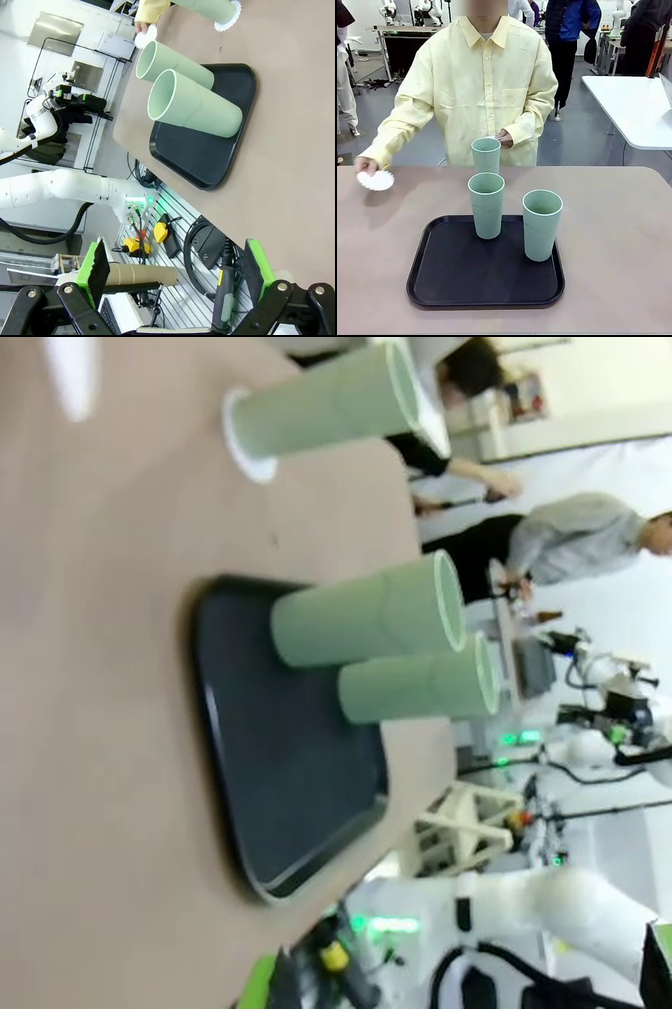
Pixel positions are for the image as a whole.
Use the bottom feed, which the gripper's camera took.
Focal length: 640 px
The cups at pixel (362, 610): more than 110 centimetres from the lens or not?
No
For this image, determine the depth of the spot at (321, 559). A rough figure will do. Write numbers in words.
Seventy-three centimetres
Range to the spot at (220, 680)? A rough figure will do. Write numbers in words.
Fifty centimetres
Check which of the spot at (89, 555) and the spot at (503, 523) is farther from the camera.
The spot at (503, 523)
Work out how far the spot at (225, 480) is from the camera's viewpoint. A rough figure will do. Write numbers in words.
Fifty-six centimetres
In the actual world, the spot at (321, 559) is how far from the cups at pixel (362, 610)? A rough figure will do. Write numbers in words.
Twenty-one centimetres
Which is the far one, the spot at (271, 571) or the spot at (407, 970)?
The spot at (407, 970)
